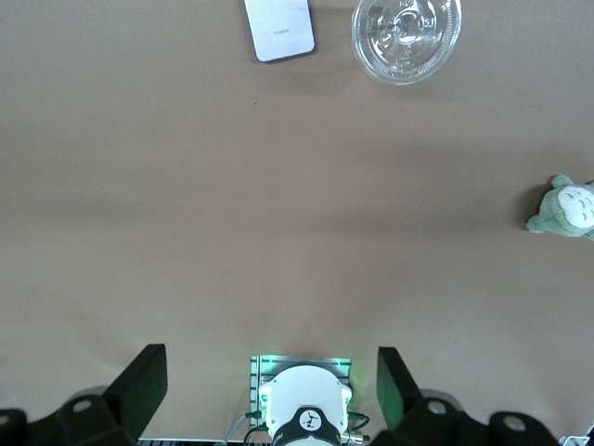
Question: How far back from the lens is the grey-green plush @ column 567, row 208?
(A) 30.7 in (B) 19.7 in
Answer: B

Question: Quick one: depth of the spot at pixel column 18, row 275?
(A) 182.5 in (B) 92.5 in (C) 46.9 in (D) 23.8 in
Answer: D

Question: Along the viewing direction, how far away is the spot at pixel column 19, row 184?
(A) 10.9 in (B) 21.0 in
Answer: B

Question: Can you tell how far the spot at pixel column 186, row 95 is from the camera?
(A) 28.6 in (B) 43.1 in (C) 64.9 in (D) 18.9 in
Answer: D

